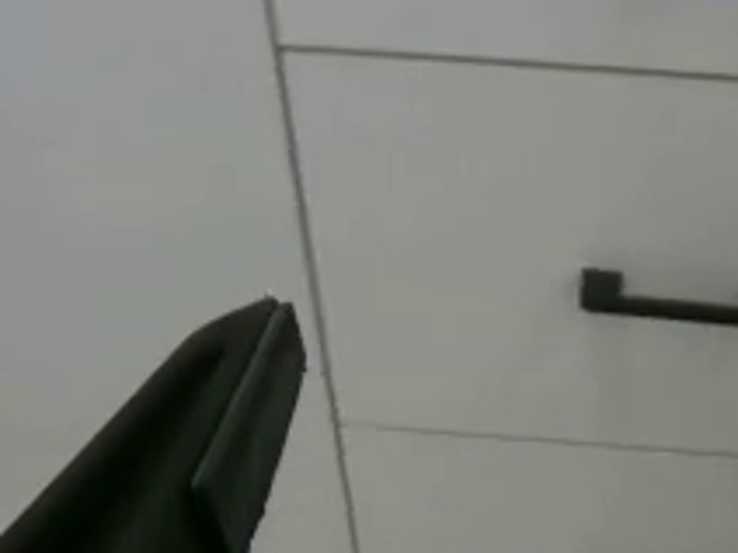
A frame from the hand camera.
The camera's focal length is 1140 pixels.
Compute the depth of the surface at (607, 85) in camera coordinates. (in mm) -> 507mm
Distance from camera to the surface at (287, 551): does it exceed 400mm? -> Yes
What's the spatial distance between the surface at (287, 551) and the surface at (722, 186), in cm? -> 36.1cm
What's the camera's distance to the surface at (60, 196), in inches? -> 24.5in
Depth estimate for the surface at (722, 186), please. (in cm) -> 51.6cm
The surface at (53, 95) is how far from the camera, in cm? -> 59.3cm
